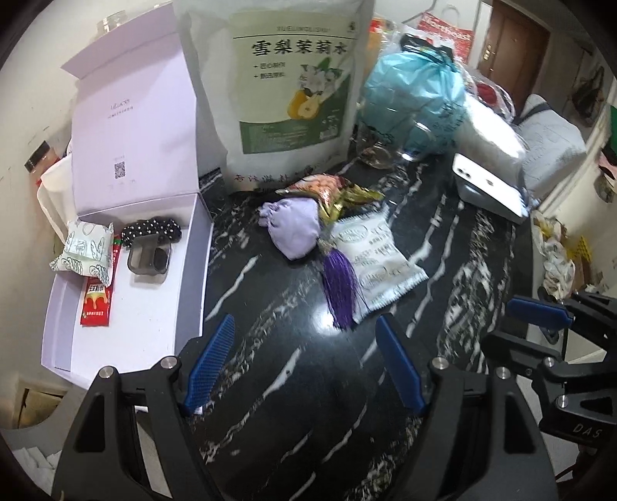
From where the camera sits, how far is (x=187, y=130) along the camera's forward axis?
23.9cm

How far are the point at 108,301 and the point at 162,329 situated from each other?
106 mm

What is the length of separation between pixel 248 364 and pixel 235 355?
17 mm

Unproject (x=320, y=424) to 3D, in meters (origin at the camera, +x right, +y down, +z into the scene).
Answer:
(0.014, 0.171, 0.188)

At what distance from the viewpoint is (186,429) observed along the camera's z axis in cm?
4.5

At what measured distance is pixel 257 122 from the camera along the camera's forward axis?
0.807 feet

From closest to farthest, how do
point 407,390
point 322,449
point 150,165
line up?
point 407,390 → point 322,449 → point 150,165

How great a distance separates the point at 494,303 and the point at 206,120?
453 mm

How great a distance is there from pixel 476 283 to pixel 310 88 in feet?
1.084

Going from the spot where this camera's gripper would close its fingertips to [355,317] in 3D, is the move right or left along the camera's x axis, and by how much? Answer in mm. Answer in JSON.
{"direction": "right", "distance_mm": 51}

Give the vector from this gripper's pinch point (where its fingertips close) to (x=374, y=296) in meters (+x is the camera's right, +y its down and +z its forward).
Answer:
(0.069, 0.012, 0.100)

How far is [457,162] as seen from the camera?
33.9cm

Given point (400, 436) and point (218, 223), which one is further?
point (218, 223)

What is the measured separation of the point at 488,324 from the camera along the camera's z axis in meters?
0.237

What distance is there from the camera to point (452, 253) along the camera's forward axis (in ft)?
0.960

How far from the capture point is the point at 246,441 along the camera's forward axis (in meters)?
0.174

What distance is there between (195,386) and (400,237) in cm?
29.7

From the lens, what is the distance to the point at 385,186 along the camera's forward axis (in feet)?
1.145

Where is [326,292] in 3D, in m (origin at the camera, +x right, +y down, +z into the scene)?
(0.022, 0.047, 0.259)

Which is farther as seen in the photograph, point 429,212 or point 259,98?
point 429,212

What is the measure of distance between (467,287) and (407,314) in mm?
106

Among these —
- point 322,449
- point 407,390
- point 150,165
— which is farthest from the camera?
point 150,165

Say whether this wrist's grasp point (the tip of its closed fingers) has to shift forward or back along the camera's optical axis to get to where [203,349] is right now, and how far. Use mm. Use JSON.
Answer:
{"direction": "back", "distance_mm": 52}

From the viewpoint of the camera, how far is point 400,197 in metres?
0.339

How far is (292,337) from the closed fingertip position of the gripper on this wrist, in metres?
0.119

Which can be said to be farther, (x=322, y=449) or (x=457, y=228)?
(x=457, y=228)

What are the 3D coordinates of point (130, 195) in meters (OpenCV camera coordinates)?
(-0.233, -0.072, 0.247)
